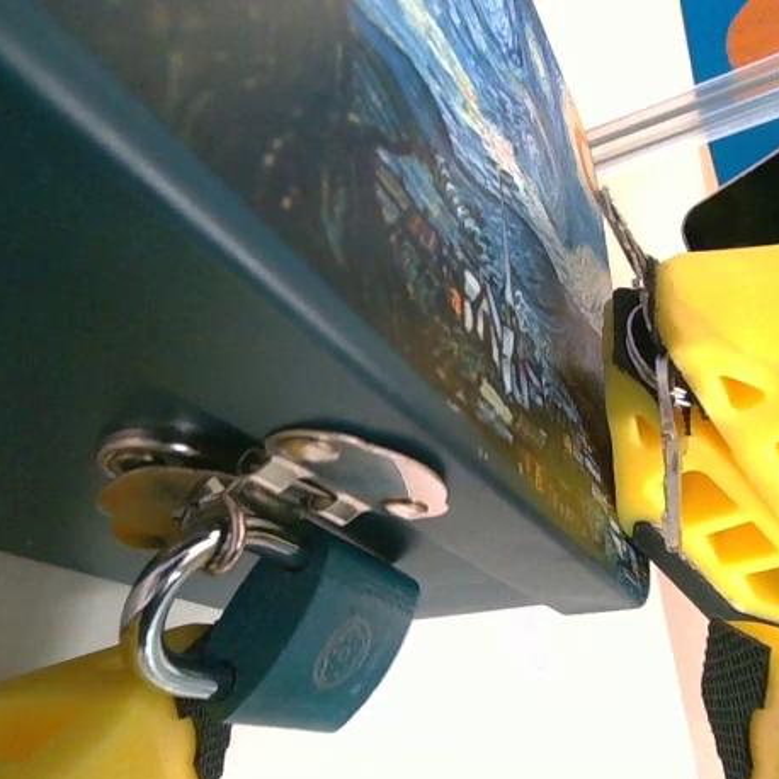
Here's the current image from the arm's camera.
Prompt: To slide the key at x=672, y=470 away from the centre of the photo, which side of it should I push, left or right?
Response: left

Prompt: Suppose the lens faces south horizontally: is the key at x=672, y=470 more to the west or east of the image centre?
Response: west

